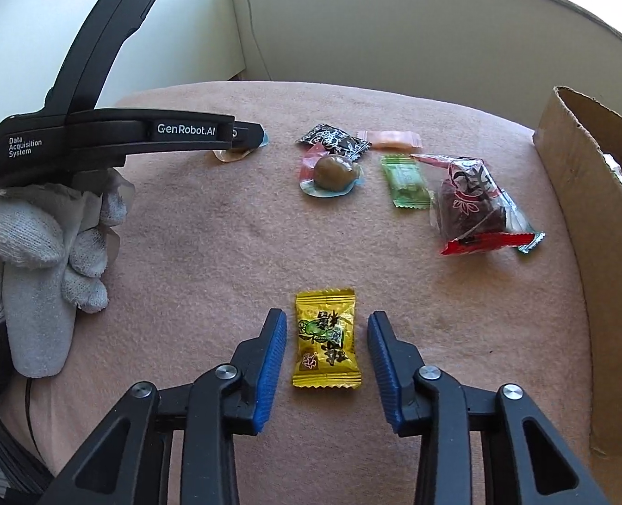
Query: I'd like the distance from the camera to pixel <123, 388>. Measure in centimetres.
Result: About 11.1 cm from the camera.
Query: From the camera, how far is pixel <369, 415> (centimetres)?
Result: The depth is 9.9 cm.
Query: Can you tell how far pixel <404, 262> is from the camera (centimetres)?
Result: Roughly 13.9 cm.
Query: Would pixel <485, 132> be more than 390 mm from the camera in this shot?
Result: no
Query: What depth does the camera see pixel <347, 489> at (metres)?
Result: Looks like 0.081 m.
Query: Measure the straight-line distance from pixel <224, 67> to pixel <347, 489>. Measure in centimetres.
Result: About 80.5 cm, straight-line.
